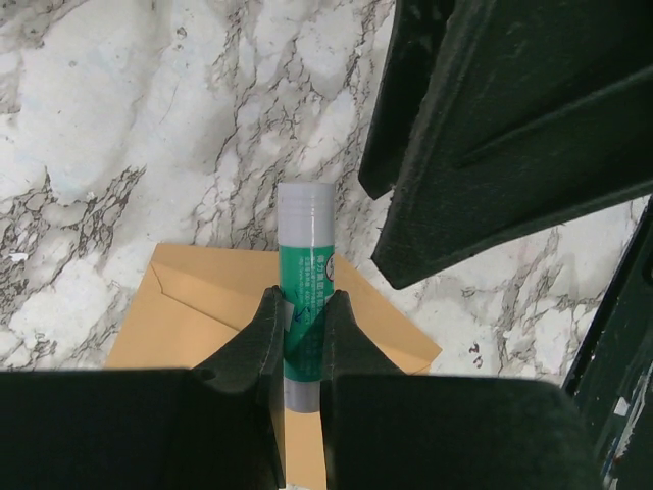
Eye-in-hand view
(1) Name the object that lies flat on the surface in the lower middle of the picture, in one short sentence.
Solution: It is a brown paper envelope.
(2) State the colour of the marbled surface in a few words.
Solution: White with dark grey veins
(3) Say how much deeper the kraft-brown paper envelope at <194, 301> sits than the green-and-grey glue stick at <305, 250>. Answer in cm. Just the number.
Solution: 14.0
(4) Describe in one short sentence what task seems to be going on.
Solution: A gripper is holding a glue stick above a brown envelope, perhaps to place it or to glue the envelope.
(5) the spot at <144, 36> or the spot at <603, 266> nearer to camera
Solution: spot at <144, 36>
